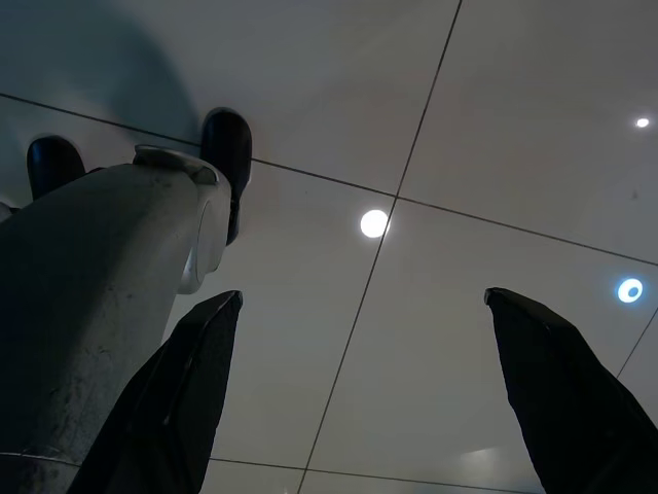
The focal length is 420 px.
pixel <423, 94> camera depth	60.7 centimeters.
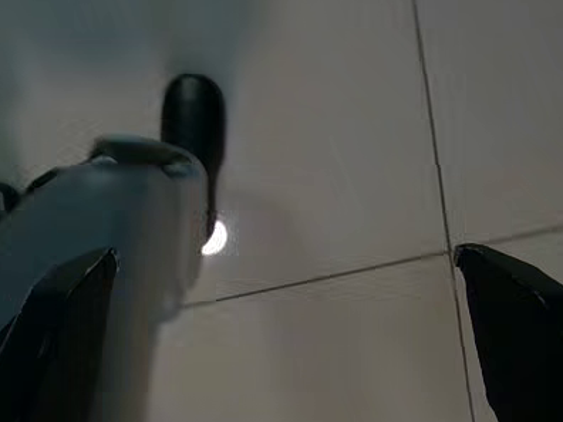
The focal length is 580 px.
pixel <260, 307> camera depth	66.7 centimeters.
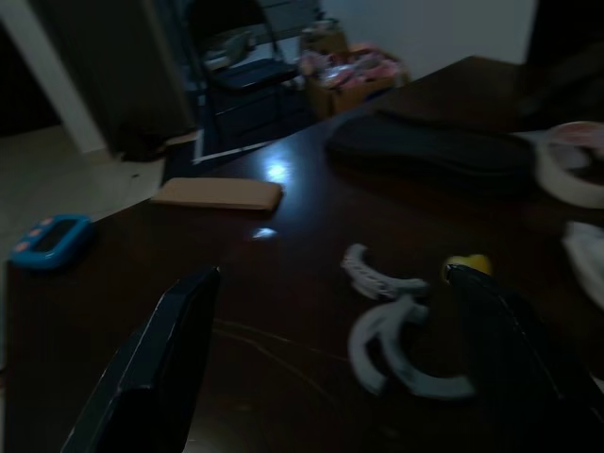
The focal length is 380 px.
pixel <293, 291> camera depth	29.8 centimeters.
